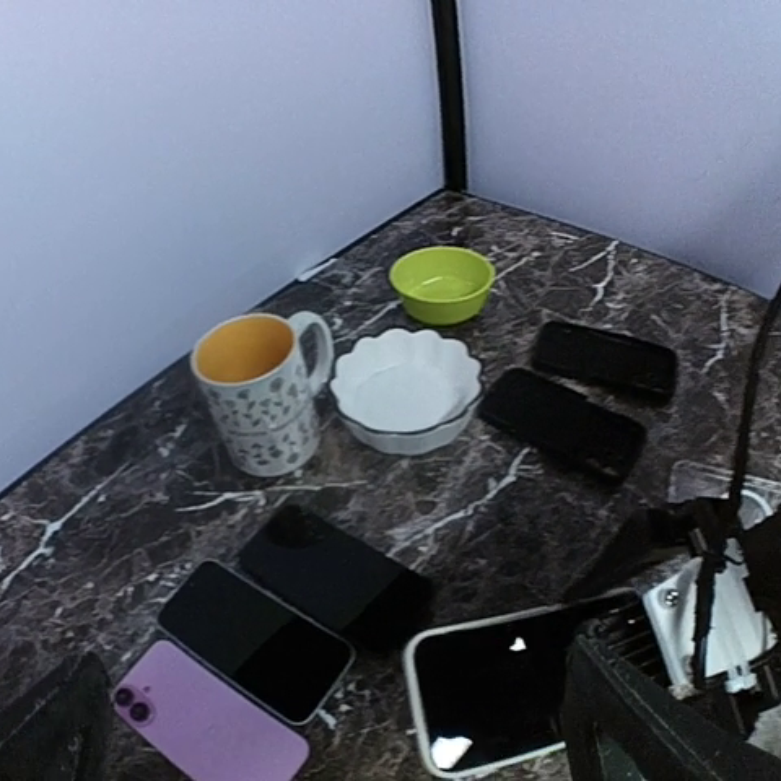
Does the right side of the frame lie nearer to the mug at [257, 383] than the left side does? no
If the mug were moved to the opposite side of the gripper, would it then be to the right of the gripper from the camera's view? yes
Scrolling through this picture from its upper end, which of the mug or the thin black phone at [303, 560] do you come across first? the mug
